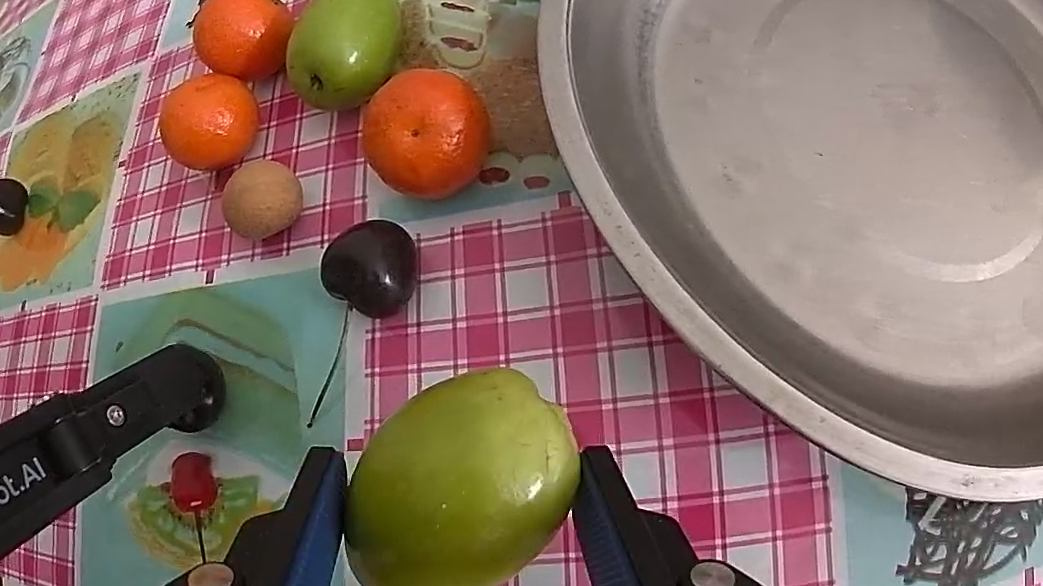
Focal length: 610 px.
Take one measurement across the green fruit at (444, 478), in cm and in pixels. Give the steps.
Real size ≈ 3.7 cm
Opposite edges: (385, 420), (529, 563)
Size in pixels = √((529 − 385)² + (563 − 420)²) = 203 px
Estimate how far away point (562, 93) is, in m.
0.144
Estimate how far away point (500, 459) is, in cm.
10.0
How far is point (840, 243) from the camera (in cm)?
14.2
